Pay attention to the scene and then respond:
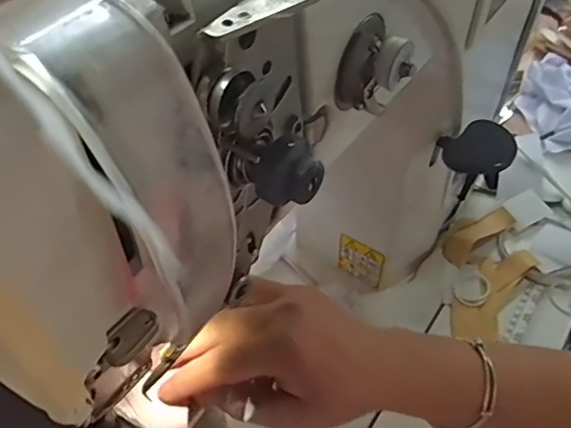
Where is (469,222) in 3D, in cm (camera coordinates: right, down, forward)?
(20.1, 0.9, 58.7)

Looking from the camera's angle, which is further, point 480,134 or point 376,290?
point 376,290

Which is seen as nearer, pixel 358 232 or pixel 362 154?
pixel 362 154

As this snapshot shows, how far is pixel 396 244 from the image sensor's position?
1.673 ft

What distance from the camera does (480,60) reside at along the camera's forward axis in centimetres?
65.1

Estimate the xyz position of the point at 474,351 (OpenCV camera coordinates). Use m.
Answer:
(0.123, 0.089, 0.350)

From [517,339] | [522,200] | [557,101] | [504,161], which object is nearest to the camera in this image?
[504,161]

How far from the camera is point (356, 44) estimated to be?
0.21 meters

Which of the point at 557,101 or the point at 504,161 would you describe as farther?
the point at 557,101

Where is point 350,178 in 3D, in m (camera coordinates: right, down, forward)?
(0.057, -0.031, 0.468)

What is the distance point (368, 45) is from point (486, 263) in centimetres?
41.4

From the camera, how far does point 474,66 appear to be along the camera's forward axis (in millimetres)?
662

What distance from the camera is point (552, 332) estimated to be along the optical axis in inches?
19.84

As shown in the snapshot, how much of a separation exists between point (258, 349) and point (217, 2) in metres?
0.19

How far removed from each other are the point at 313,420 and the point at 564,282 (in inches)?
13.72

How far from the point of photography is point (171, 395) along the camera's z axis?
11.90 inches

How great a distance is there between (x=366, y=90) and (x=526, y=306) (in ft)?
1.30

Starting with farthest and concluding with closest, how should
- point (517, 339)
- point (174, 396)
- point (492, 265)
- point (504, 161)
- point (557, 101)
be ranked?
point (557, 101)
point (492, 265)
point (517, 339)
point (504, 161)
point (174, 396)

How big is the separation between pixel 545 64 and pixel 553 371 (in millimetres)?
501

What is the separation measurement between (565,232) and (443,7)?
1.193ft

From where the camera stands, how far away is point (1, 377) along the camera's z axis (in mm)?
139

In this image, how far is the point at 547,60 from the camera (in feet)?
2.38

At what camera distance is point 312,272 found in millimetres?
571
